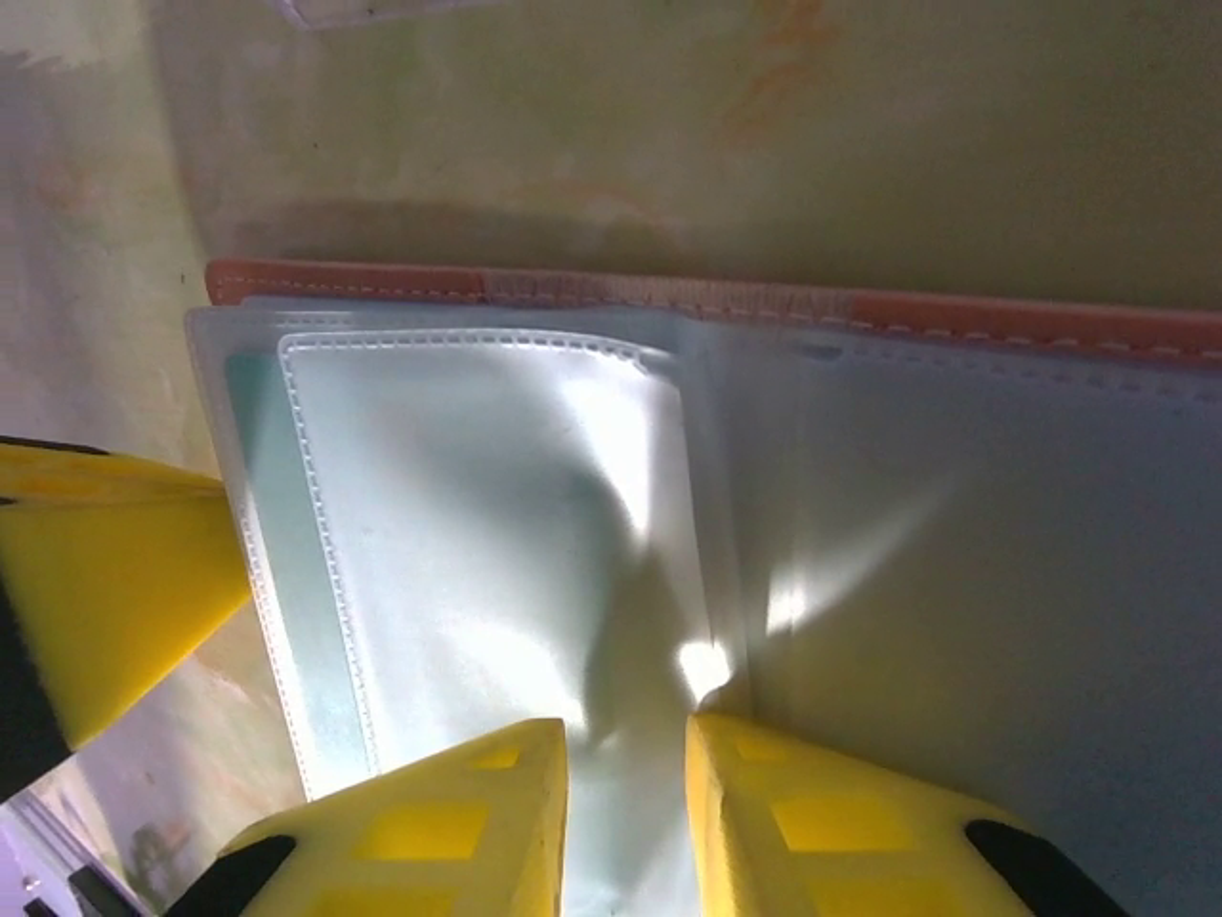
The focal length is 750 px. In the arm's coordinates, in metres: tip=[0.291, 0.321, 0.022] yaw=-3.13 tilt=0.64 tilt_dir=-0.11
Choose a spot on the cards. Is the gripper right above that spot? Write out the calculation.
Cards: at (254, 516)
Where the gripper would land: (645, 736)
Error right in the picture ≈ -0.062 m
Error up in the picture ≈ 0.021 m
Picture right, in the arm's axes = (cos(yaw), sin(yaw)) = (cos(-3.13), sin(-3.13)) = (-1.000, -0.012)
Picture up, in the arm's axes = (-sin(yaw), cos(yaw)) = (0.012, -1.000)
Move = error right * picture right + error up * picture up = -0.062 * (-1.000, -0.012) + 0.021 * (0.012, -1.000) = (0.062, -0.020) m
New position = tip + move = (0.291, 0.321) + (0.062, -0.020) = (0.353, 0.301) m
Distance to move = sqrt(0.062^2 + (-0.020)^2) = 0.065 m
Lined up (within 0.02 m)? 0.065 >= 0.02, so no
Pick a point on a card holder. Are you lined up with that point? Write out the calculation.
Card holder: at (917, 574)
Where the gripper would land: (645, 736)
Error right in the picture ≈ 0.029 m
Error up in the picture ≈ 0.032 m
Picture right, in the arm's axes = (cos(yaw), sin(yaw)) = (cos(-3.13), sin(-3.13)) = (-1.000, -0.012)
Picture up, in the arm's axes = (-sin(yaw), cos(yaw)) = (0.012, -1.000)
Move = error right * picture right + error up * picture up = 0.029 * (-1.000, -0.012) + 0.032 * (0.012, -1.000) = (-0.029, -0.032) m
New position = tip + move = (0.291, 0.321) + (-0.029, -0.032) = (0.262, 0.289) m
Distance to move = sqrt((-0.029)^2 + (-0.032)^2) = 0.043 m
Lined up (within 0.02 m)? 0.043 >= 0.02, so no
